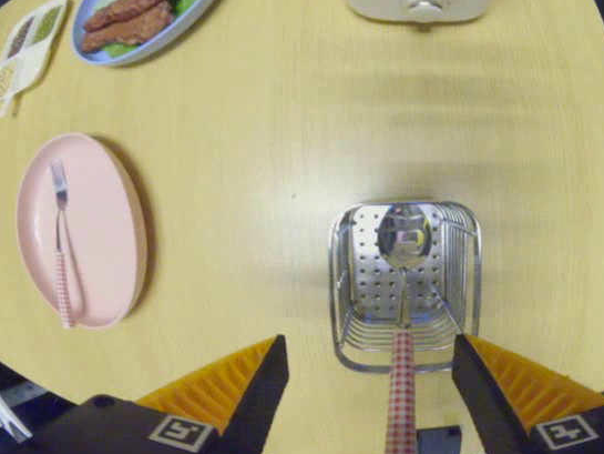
(1) Looking at this photo, is the pink plate located at (x=101, y=229) or the counter located at (x=327, y=118) farther from where the picture was taken? Answer in a sentence.
Solution: Of the pink plate located at (x=101, y=229) and the counter located at (x=327, y=118), the one sitting further away is the pink plate.
(2) For the spot at (x=514, y=437) and the spot at (x=232, y=53), whose distance to the camera is larger? Answer in a sentence.
Solution: Comparing the spot at (x=232, y=53) and the spot at (x=514, y=437), the more distant object is the spot at (x=232, y=53).
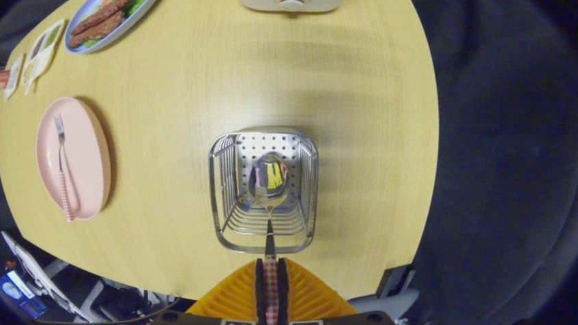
(3) Looking at this photo, is the spot at (x=228, y=41) or the spot at (x=405, y=202) farther from where the picture was taken? Answer in a sentence.
Solution: Of the spot at (x=228, y=41) and the spot at (x=405, y=202), the one sitting further away is the spot at (x=405, y=202).
(4) For the wooden table located at (x=219, y=74) and the spot at (x=390, y=220), whose distance to the camera is larger? Answer in a sentence.
Solution: Comparing the spot at (x=390, y=220) and the wooden table located at (x=219, y=74), the more distant object is the spot at (x=390, y=220).
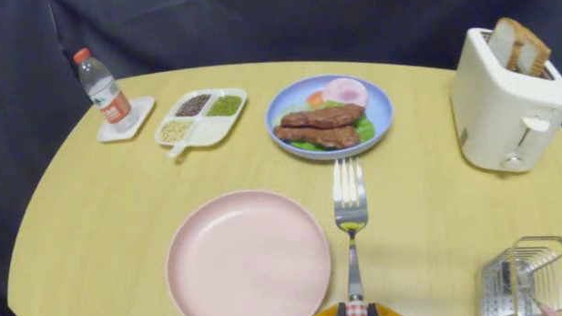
(5) Looking at this photo, is the coaster located at (x=132, y=124) or the fork located at (x=351, y=211) farther from where the picture was taken? Answer in a sentence.
Solution: Of the coaster located at (x=132, y=124) and the fork located at (x=351, y=211), the one sitting further away is the coaster.
(6) For the spot at (x=404, y=260) and the white divided dish located at (x=201, y=117), whose distance to the camera is larger? Answer in a sentence.
Solution: Comparing the white divided dish located at (x=201, y=117) and the spot at (x=404, y=260), the more distant object is the white divided dish located at (x=201, y=117).
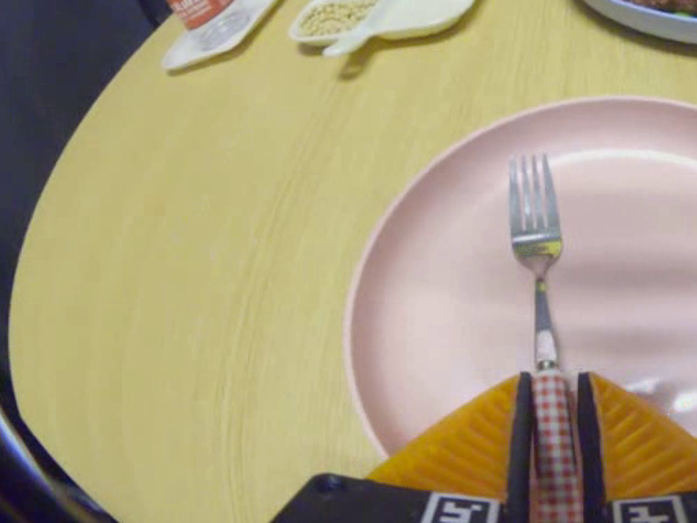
(7) Looking at this photo, is the fork located at (x=536, y=238) or the spot at (x=337, y=37) farther from where the picture was taken? Answer in a sentence.
Solution: Of the fork located at (x=536, y=238) and the spot at (x=337, y=37), the one sitting further away is the spot at (x=337, y=37).
(8) For the spot at (x=627, y=174) and the tabletop located at (x=206, y=238), whose distance to the camera is larger? Answer in a sentence.
Solution: Comparing the tabletop located at (x=206, y=238) and the spot at (x=627, y=174), the more distant object is the tabletop located at (x=206, y=238).
